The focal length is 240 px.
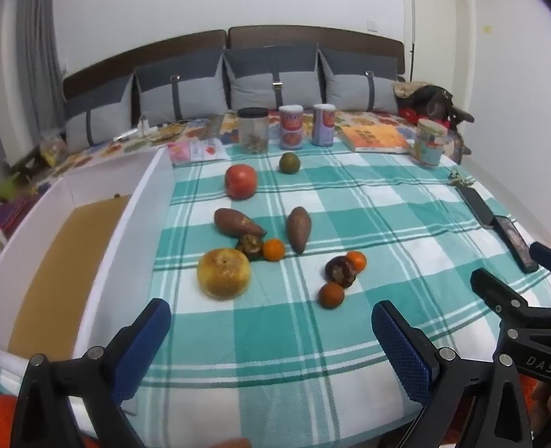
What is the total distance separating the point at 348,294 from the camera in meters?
0.297

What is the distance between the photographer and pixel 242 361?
0.231 meters

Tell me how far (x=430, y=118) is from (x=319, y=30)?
911 millimetres

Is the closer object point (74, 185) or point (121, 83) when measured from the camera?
point (74, 185)

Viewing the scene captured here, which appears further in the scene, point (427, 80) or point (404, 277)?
point (427, 80)

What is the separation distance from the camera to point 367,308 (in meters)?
0.277

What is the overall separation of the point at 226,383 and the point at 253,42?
1.653 metres

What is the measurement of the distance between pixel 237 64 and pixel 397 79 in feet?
3.517

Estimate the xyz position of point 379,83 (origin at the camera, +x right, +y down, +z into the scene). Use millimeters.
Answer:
(673, -908, 1266)

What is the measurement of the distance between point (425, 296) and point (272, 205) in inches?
12.05

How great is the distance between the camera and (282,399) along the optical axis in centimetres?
19.7

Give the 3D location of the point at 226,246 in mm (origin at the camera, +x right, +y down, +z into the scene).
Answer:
(-76, 35, 371)

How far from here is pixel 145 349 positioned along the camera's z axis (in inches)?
2.99

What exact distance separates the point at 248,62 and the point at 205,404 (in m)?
1.498

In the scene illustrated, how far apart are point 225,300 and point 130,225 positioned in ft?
0.518

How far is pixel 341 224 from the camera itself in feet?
1.328

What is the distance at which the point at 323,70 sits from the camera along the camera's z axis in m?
1.305

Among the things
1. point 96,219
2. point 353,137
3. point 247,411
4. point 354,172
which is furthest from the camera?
point 353,137

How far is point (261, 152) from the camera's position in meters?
0.646

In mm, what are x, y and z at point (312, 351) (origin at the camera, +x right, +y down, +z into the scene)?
(41, 139, 238)

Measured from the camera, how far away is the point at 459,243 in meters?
0.354

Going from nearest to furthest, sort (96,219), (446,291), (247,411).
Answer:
(247,411) → (446,291) → (96,219)

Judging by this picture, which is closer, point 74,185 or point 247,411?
point 247,411
